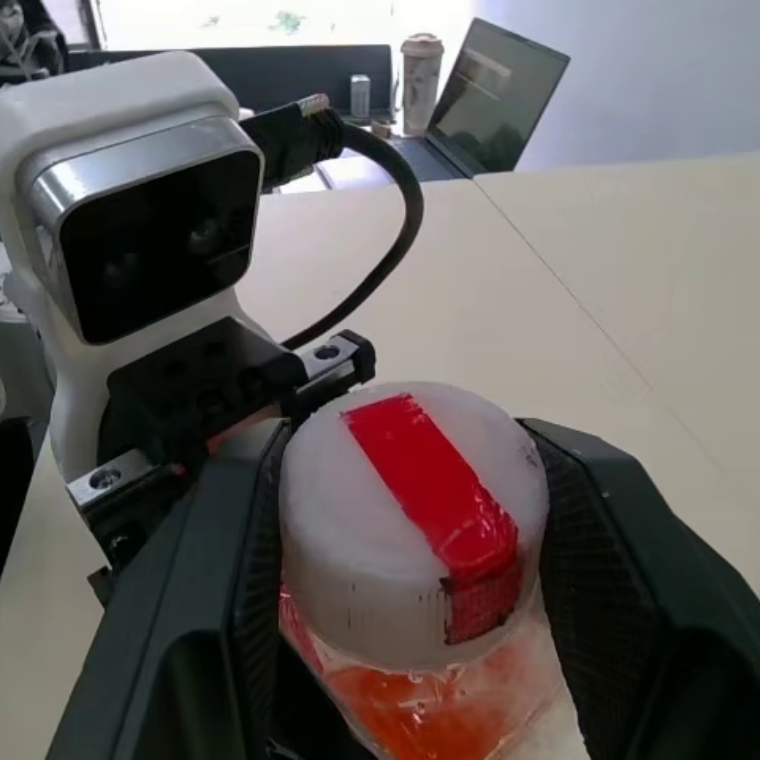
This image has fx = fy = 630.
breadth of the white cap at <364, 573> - 3.4cm
